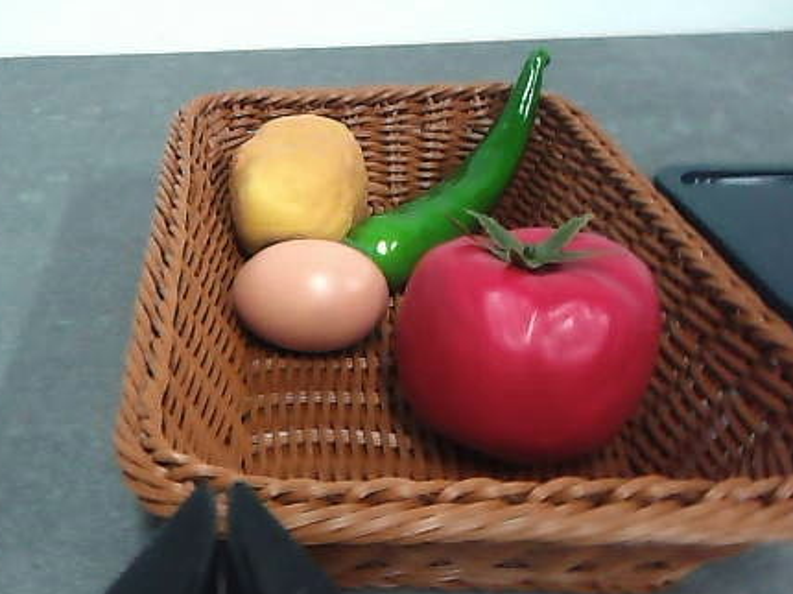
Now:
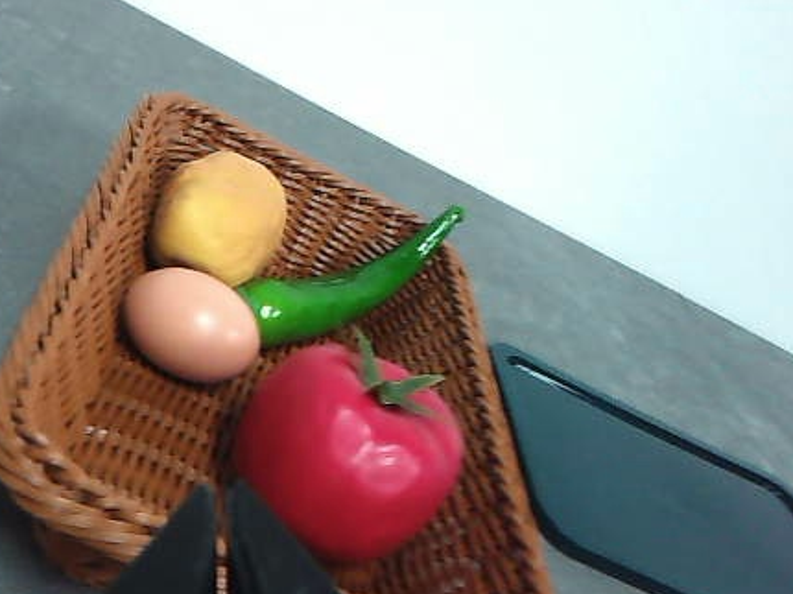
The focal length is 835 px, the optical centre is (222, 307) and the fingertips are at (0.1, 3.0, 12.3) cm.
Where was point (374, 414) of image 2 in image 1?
[528, 282]
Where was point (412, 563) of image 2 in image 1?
[662, 426]
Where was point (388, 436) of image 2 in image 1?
[554, 298]
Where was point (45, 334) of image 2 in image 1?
[151, 362]
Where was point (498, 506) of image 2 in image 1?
[728, 320]
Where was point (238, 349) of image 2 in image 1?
[366, 295]
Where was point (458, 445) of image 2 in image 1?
[645, 274]
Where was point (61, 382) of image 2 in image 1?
[197, 404]
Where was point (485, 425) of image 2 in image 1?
[673, 244]
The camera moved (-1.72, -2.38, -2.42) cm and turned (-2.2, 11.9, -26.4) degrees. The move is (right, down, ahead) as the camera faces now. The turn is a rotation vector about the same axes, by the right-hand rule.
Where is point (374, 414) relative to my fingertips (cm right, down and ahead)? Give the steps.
In image 1: (528, 282)
Lens distortion: small
Corrected for the turn = (528, 282) rotated by (2.2, -11.9, 26.4) degrees = (336, 346)
Shift in y = 346 - 414 = -68 px
Pixels from centre = 346 - 307 = 39 px
Depth = (focal length * move down - pixels from centre * move ahead) / shift = (835 * (-2.38) - 39 * (-2.42)) / (-68) = (-1987.3 - (-94.38)) / (-68) = -1892.92 / (-68) = 27.8 cm
Right of the camera = (x - centre x) * depth / focal length = (374 - 222) * 27.8 / 835 = 5.1 cm
Down from the camera = (y - centre y) * depth / focal length = (414 - 307) * 27.8 / 835 = 3.6 cm
From the fingertips = (right, down, depth) - fingertips = (5.1, 3.6, 27.8) - (0.1, 3.0, 12.3) = (5.0, 0.6, 15.5) cm
Is that point where the fingertips would close? no
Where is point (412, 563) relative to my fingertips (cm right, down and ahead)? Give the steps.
In image 1: (662, 426)
Lens distortion: small
Corrected for the turn = (662, 426) rotated by (2.2, -11.9, 26.4) degrees = (381, 518)
Shift in y = 518 - 563 = -45 px
Pixels from centre = 518 - 307 = 211 px
Depth = (focal length * move down - pixels from centre * move ahead) / shift = (835 * (-2.38) - 211 * (-2.42)) / (-45) = (-1987.3 - (-510.62)) / (-45) = -1476.68 / (-45) = 32.8 cm
Right of the camera = (x - centre x) * depth / focal length = (412 - 222) * 32.8 / 835 = 7.5 cm
Down from the camera = (y - centre y) * depth / focal length = (563 - 307) * 32.8 / 835 = 10.1 cm
From the fingertips = (right, down, depth) - fingertips = (7.5, 10.1, 32.8) - (0.1, 3.0, 12.3) = (7.4, 7.1, 20.5) cm
Is that point where the fingertips would close? no
